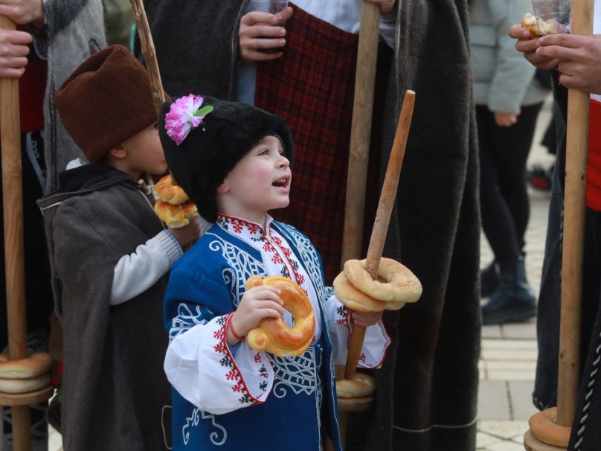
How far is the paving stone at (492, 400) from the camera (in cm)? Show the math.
Edge pixels: (494, 380), (494, 420)
Actual span ≈ 16.5 cm
Span in the image = 420 − 380 = 40 px
Focal length ≈ 1040 px
Distance from the camera = focal length × actual span ÷ span in the image = 1040 × 16.5 ÷ 40 = 429.0 cm
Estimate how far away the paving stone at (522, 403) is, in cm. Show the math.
Edge pixels: (519, 380), (525, 420)
Actual span ≈ 16.7 cm
Span in the image = √((525 − 519)² + (420 − 380)²) = 40 px
Distance from the camera = focal length × actual span ÷ span in the image = 1040 × 16.7 ÷ 40 = 434.2 cm
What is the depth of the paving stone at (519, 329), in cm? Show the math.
Edge pixels: (502, 333), (535, 329)
Actual span ≈ 17.0 cm
Span in the image = √((535 − 502)² + (333 − 329)²) = 33 px
Distance from the camera = focal length × actual span ÷ span in the image = 1040 × 17.0 ÷ 33 = 535.8 cm
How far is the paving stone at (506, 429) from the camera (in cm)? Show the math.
Edge pixels: (477, 428), (527, 429)
Actual span ≈ 19.5 cm
Span in the image = √((527 − 477)² + (429 − 428)²) = 50 px
Distance from the camera = focal length × actual span ÷ span in the image = 1040 × 19.5 ÷ 50 = 405.6 cm
